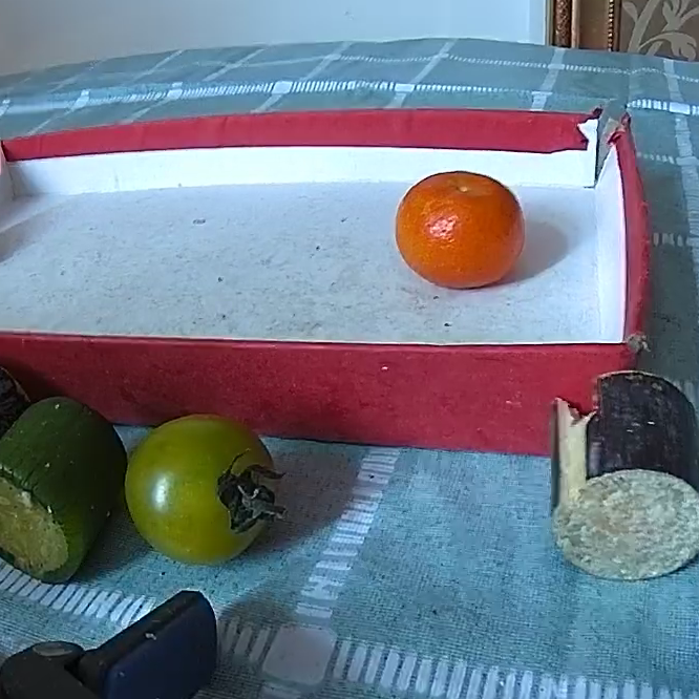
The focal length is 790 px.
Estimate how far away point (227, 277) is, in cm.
28.1
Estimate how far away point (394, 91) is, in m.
0.49
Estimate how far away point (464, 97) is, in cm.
47.9
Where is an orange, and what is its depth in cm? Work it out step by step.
Pixel: (458, 223)
Endpoints: (396, 229), (524, 229)
Size in the image = 524 - 396 = 128 px
Real size ~ 4.4 cm
Depth = focal length * real size / size in the image = 790 * 4.4 / 128 = 27.2 cm
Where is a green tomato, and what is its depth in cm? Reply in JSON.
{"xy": [195, 488], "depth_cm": 15.9}
